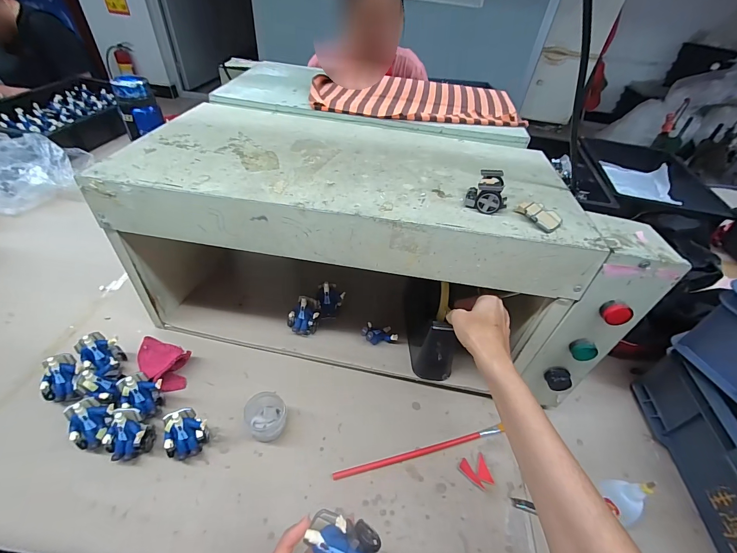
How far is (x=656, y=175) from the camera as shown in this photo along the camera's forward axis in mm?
1222

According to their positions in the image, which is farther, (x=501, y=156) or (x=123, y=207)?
(x=501, y=156)

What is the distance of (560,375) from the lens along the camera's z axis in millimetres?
443

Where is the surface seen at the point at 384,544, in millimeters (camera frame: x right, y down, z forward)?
(18, 310, 386)

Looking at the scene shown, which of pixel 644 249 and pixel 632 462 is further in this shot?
pixel 632 462

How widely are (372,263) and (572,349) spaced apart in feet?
0.891

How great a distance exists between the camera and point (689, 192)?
1.075 m

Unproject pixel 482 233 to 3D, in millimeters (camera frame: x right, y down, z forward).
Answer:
(117, -45, 344)

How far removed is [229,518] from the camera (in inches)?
15.41

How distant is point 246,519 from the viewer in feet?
1.285

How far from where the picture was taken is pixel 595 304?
14.77 inches

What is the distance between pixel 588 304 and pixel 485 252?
138 mm

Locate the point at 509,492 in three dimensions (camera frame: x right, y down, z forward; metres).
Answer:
(0.181, 0.277, 0.428)

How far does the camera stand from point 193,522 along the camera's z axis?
390 mm

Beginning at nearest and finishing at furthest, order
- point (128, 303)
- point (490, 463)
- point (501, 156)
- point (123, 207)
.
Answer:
1. point (123, 207)
2. point (490, 463)
3. point (501, 156)
4. point (128, 303)

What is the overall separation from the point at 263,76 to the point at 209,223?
51.1cm

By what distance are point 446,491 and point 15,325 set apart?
2.433 ft

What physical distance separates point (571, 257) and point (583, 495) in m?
0.213

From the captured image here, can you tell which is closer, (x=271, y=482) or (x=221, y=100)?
(x=271, y=482)

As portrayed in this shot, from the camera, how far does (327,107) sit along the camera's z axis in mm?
622

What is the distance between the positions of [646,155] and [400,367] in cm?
132.2

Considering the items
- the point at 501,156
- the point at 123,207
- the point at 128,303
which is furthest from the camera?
the point at 128,303

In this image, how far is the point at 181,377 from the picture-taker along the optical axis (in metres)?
0.511
